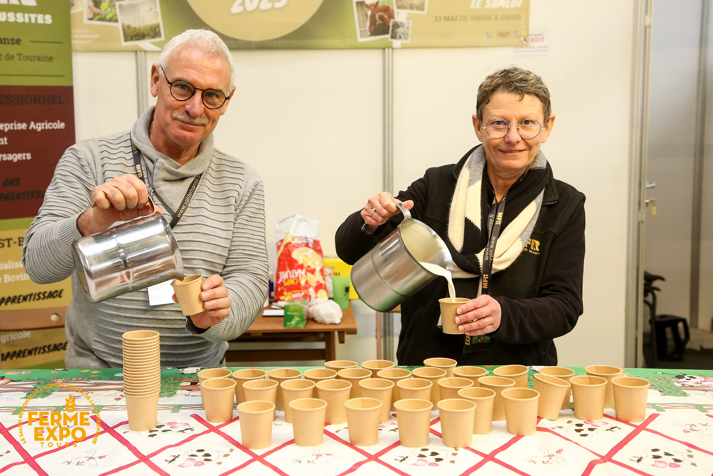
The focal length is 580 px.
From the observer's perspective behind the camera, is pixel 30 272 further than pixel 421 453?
Yes

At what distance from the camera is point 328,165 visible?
350 cm

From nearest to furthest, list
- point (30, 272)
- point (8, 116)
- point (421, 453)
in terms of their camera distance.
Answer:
point (421, 453), point (30, 272), point (8, 116)

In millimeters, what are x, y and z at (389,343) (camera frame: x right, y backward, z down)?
(203, -3572, 648)

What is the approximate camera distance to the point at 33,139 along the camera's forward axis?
3.30 m

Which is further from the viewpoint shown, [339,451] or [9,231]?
[9,231]

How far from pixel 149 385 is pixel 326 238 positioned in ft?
7.84

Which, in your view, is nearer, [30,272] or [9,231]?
[30,272]

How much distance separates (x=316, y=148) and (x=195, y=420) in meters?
2.42

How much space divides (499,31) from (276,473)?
9.89 feet

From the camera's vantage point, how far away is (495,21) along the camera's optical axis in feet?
11.0

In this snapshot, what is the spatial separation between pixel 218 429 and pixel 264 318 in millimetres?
1719

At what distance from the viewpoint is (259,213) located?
72.5 inches

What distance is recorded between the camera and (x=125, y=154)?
1.73 meters

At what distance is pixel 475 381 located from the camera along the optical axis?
136 centimetres

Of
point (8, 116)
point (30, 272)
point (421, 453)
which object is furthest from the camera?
point (8, 116)

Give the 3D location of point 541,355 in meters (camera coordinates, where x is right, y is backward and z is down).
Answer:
(0.57, -1.78, 0.36)

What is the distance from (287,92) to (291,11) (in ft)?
1.48

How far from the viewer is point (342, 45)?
11.1 ft

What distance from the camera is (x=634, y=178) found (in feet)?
11.4

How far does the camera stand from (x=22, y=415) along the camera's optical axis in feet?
4.17

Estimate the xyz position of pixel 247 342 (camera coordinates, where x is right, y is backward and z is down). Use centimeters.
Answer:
(-60, -319, 57)

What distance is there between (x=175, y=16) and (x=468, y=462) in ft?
10.3
